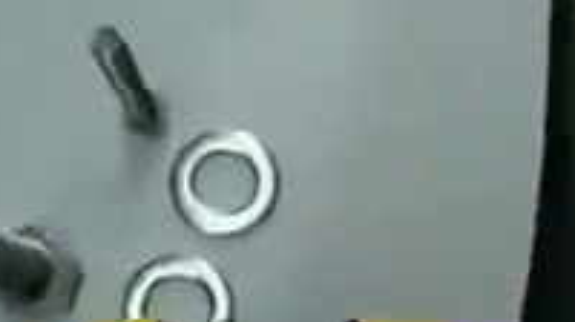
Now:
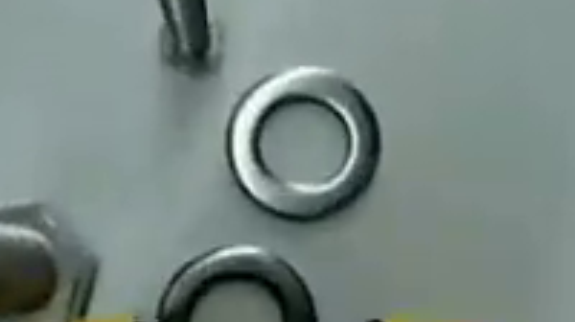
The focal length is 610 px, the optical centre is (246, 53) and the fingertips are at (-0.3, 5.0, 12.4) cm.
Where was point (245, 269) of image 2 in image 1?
[183, 273]
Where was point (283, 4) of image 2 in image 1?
[213, 84]
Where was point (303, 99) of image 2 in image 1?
[225, 152]
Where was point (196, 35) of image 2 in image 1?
[141, 110]
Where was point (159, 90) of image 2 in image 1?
[123, 147]
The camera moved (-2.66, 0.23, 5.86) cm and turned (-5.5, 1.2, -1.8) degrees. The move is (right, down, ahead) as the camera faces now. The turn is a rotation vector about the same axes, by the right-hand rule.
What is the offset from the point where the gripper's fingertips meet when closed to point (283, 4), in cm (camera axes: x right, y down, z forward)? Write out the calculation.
Same point in image 1: (213, 84)
Lens distortion: small
Without the rotation = (213, 84) rotated by (5.5, -1.2, 1.8) degrees = (200, 24)
Disparity in x = 200 - 283 = -83 px
Pixels from centre = 200 - 246 = -46 px
Depth = (focal length · move right - pixels from centre · move ahead) / disparity = (610 · (-2.66) - (-46) · 5.86) / (-83) = (-1622.6 - (-269.56)) / (-83) = -1353.04 / (-83) = 16.3 cm
Right of the camera = (x - centre x) · depth / focal length = (283 - 246) · 16.3 / 610 = 1.0 cm
Down from the camera = (y - centre y) · depth / focal length = (4 - 53) · 16.3 / 610 = -1.3 cm
Offset = (right, down, depth) - fingertips = (1.0, -1.3, 16.3) - (-0.3, 5.0, 12.4) = (1.3, -6.3, 3.9) cm
Between the fingers? no
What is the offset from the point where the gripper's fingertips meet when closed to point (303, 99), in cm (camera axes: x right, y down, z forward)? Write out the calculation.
Same point in image 1: (225, 152)
Lens distortion: small
Without the rotation = (225, 152) rotated by (5.5, -1.2, 1.8) degrees = (210, 92)
Disparity in x = 210 - 303 = -93 px
Pixels from centre = 210 - 246 = -36 px
Depth = (focal length · move right - pixels from centre · move ahead) / disparity = (610 · (-2.66) - (-36) · 5.86) / (-93) = (-1622.6 - (-210.96)) / (-93) = -1411.64 / (-93) = 15.2 cm
Right of the camera = (x - centre x) · depth / focal length = (303 - 246) · 15.2 / 610 = 1.4 cm
Down from the camera = (y - centre y) · depth / focal length = (99 - 53) · 15.2 / 610 = 1.1 cm
Offset = (right, down, depth) - fingertips = (1.4, 1.1, 15.2) - (-0.3, 5.0, 12.4) = (1.7, -3.9, 2.8) cm
Between the fingers? no
